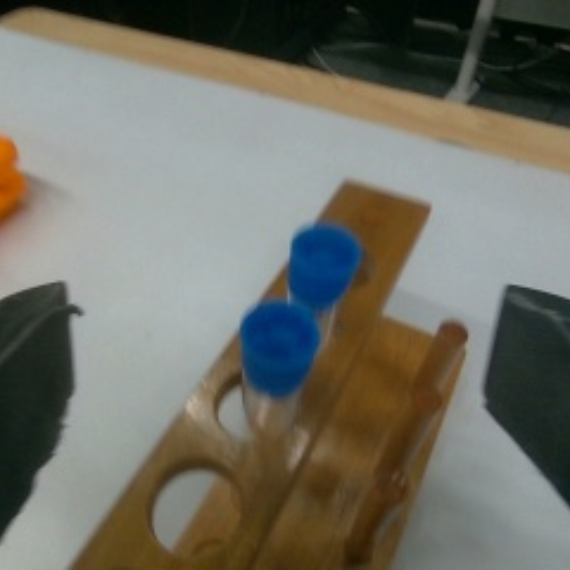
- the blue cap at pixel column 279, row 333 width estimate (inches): 0.6
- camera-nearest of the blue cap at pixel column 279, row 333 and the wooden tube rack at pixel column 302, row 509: blue cap
